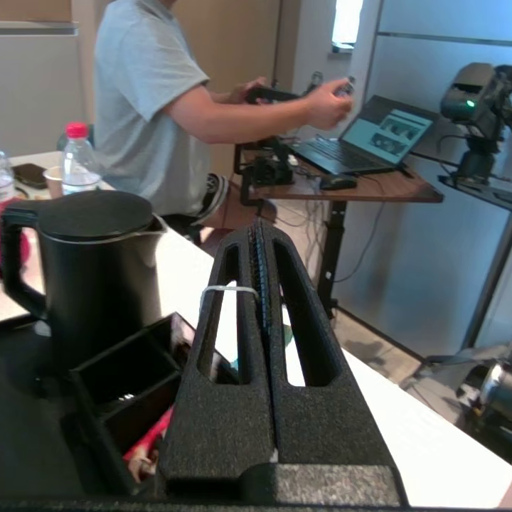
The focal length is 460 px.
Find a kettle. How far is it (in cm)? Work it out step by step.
Pixel: (99, 228)
Edge pixels: (50, 200), (130, 334)
Apparent span = sqrt((130 - 50)**2 + (334 - 200)**2) = 156 px
Actual span ~ 16.6 cm
Depth = focal length * actual span / apparent span = 460 * 16.6 / 156 = 48.9 cm
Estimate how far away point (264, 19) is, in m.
2.881
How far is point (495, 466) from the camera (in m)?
0.424
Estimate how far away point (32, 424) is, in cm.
46.4
